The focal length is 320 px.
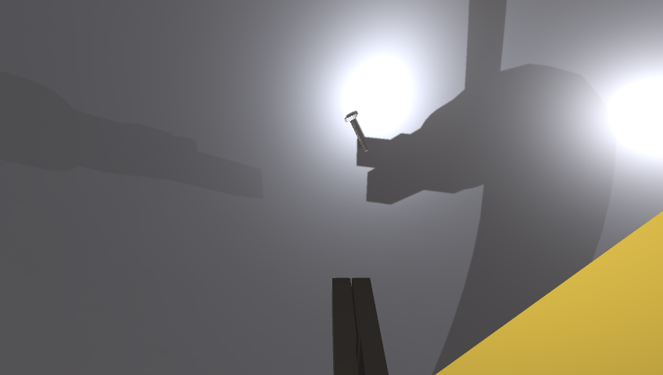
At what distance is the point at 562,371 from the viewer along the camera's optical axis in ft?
4.650

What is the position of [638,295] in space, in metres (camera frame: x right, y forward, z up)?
(1.150, 1.183, -0.406)

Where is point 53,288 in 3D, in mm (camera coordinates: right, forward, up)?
(-280, 318, -102)

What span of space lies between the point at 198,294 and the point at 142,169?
11.8cm

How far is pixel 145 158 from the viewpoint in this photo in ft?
0.732

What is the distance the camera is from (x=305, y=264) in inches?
9.28

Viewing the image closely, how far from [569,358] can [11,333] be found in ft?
5.998

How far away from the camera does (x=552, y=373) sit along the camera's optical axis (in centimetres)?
143.3

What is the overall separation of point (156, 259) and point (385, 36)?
0.247m

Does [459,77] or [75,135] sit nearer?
[459,77]

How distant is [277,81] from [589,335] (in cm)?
170.9

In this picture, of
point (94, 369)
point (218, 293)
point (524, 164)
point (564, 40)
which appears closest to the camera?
point (564, 40)

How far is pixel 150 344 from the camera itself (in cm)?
32.6

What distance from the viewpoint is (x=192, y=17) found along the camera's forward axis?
0.572 ft

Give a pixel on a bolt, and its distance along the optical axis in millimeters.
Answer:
(356, 130), 178 millimeters

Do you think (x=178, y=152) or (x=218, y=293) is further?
(x=218, y=293)

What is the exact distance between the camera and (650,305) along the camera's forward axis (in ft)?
3.902

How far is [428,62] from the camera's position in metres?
0.160
